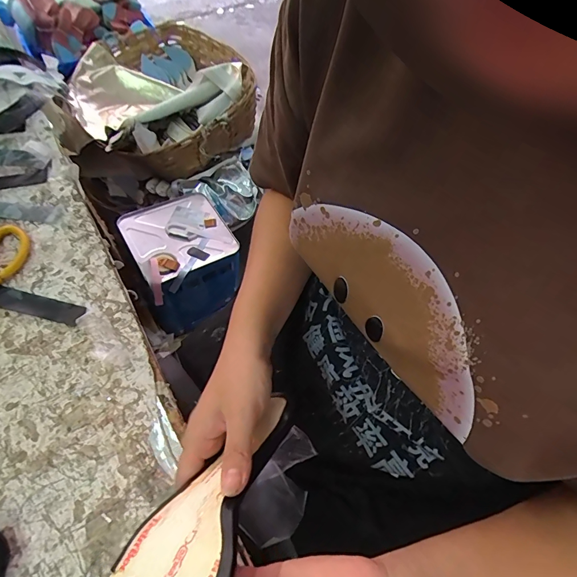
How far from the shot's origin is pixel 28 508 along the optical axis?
32.7 cm

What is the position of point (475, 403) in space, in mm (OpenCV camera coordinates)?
(110, 68, 225)

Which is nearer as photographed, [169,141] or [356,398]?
[356,398]

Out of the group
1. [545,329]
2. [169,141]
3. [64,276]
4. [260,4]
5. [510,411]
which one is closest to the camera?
[545,329]

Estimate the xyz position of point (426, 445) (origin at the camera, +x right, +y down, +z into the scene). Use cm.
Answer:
(12.0, 13.7, 33.3)

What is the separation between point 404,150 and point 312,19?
0.352 feet

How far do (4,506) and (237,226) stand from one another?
98.5cm

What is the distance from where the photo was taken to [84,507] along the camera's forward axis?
0.328m

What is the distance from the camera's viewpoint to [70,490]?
1.099 feet

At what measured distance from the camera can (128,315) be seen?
424 millimetres

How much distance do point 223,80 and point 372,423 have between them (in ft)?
3.502

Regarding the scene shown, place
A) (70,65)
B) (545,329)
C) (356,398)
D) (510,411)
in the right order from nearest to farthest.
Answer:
(545,329)
(510,411)
(356,398)
(70,65)

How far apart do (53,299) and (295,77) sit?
0.358 meters

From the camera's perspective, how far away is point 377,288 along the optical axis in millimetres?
258

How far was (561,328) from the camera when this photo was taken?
7.14 inches

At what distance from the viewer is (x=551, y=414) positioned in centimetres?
19.9

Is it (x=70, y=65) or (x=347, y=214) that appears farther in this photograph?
(x=70, y=65)

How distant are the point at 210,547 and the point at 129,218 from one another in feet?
3.176

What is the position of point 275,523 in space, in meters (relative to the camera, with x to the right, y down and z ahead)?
(-0.012, 0.223, 0.364)

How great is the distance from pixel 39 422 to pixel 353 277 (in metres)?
0.328

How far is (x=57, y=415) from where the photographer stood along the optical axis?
36.8 centimetres

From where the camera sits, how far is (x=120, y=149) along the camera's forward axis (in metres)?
1.134

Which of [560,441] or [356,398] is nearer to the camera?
[560,441]
